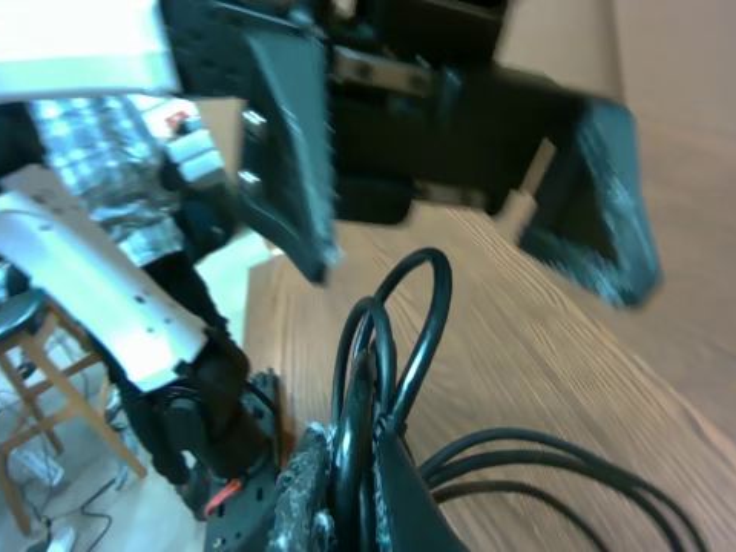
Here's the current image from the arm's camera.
the point at (377, 223) distance from viewpoint = 202 millimeters
the point at (549, 192) range from camera = 194 millimeters
closer to viewer the point at (253, 114) vs the point at (696, 374) = The point at (253, 114)
the point at (315, 152) / the point at (253, 114) distance = 42 millimeters
foreground pick, the point at (43, 492) vs the point at (474, 404) = The point at (474, 404)
estimated depth of the point at (315, 152) = 129 millimeters
